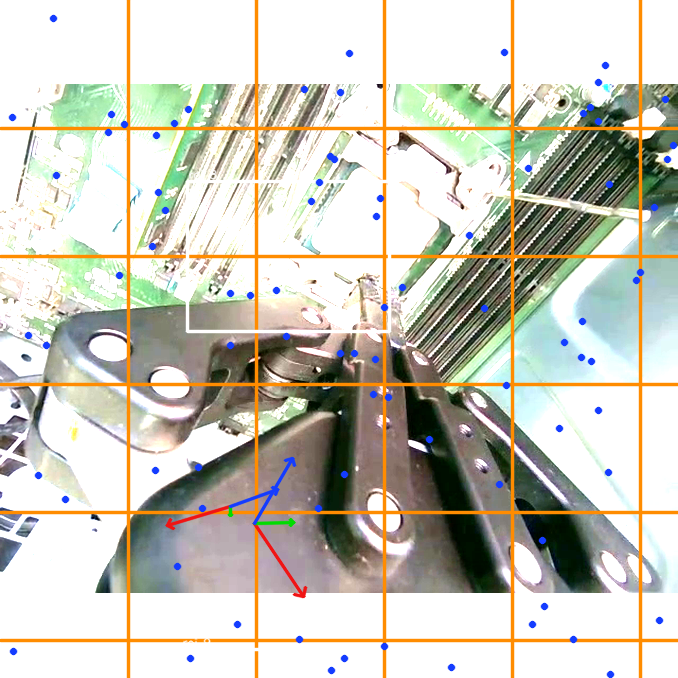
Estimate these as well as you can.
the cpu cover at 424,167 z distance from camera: 0.16 m
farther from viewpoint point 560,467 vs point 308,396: point 560,467
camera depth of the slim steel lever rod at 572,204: 0.13 m
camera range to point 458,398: 0.12 m
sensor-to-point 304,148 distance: 0.16 m
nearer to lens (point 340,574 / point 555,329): point 340,574
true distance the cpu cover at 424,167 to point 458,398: 0.09 m
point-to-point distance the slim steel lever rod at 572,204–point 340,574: 0.12 m
